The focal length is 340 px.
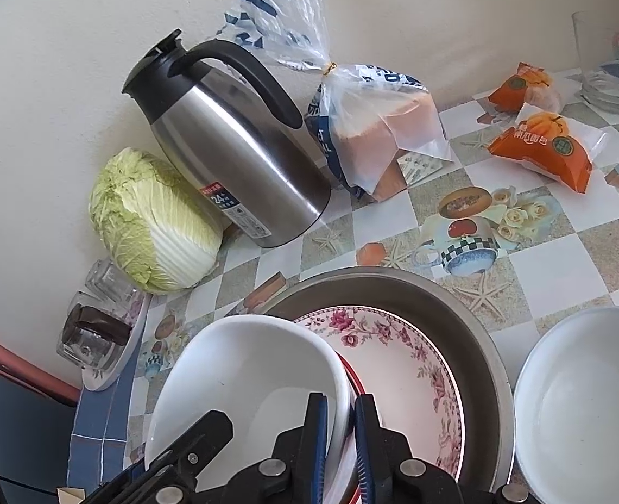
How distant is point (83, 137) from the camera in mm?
430

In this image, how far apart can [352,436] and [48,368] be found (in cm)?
162.0

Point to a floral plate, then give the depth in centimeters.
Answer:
(415,367), 18.4 centimeters

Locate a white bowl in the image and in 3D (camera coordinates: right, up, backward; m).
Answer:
(247, 378), at (-0.034, -0.066, -0.167)

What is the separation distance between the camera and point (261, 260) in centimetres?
41.4

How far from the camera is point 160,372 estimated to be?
405mm

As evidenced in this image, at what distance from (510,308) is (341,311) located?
0.125 meters

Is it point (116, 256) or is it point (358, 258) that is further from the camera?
point (116, 256)

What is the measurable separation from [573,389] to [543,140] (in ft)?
0.695

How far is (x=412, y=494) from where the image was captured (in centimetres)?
6.0

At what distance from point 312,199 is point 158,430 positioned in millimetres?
304

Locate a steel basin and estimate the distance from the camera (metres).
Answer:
[480,345], 0.150 metres

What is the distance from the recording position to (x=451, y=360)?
160 millimetres

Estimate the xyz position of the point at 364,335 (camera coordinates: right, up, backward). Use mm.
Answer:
(37, -56, -218)

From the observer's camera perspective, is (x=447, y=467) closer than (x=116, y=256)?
Yes

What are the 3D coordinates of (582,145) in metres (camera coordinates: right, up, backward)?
(0.237, 0.111, -0.214)

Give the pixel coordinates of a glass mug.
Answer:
(611, 62)

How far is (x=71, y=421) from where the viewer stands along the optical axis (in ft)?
3.428

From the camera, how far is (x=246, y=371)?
0.167m

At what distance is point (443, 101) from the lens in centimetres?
40.5

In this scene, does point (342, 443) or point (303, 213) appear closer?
point (342, 443)
